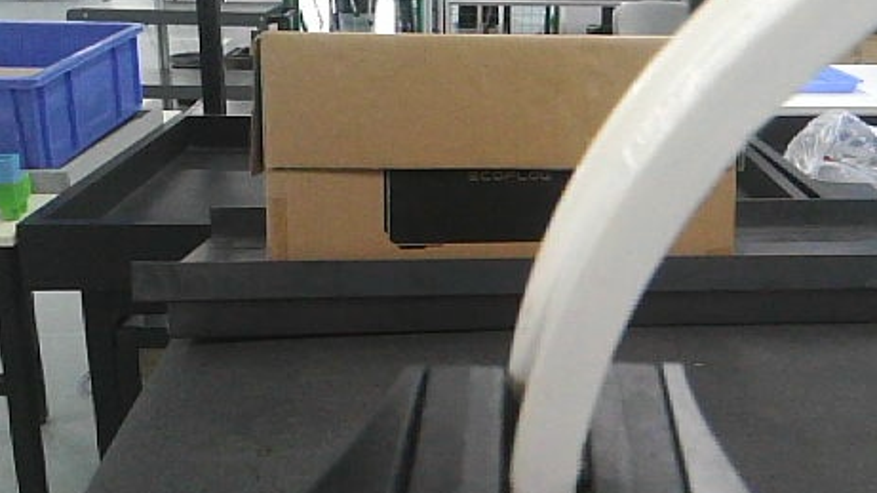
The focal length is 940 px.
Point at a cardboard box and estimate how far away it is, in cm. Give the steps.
Pixel: (413, 145)
Edge pixels: (461, 37), (461, 256)
Apparent size = 256 − 37 = 219 px
Real size ≈ 20.8 cm
Distance = focal length × real size / apparent size = 940 × 20.8 / 219 = 89.3 cm
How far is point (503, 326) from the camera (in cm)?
90.1
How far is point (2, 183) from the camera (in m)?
1.223
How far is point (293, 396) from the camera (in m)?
0.790
